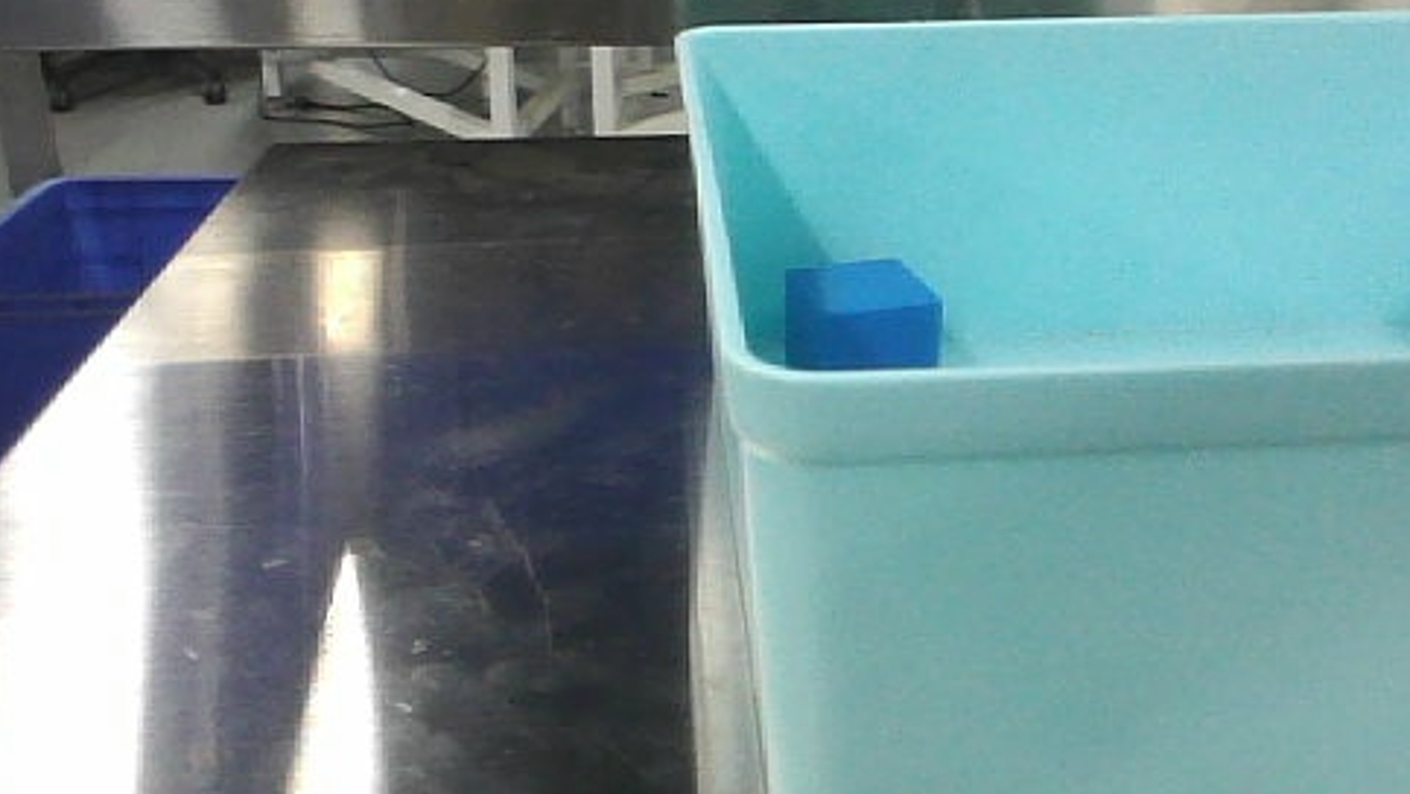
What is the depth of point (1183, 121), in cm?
43.7
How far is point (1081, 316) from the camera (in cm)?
45.4
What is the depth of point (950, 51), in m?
0.427
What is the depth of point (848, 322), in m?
0.389
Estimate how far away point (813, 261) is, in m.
0.446
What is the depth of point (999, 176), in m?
0.438
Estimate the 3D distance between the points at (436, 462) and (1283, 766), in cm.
23.2
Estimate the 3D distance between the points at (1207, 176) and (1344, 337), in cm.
7.3
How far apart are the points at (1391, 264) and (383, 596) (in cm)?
32.7
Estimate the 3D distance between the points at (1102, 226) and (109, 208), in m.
1.239
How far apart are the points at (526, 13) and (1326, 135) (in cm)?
35.5
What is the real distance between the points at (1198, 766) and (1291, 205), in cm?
25.3
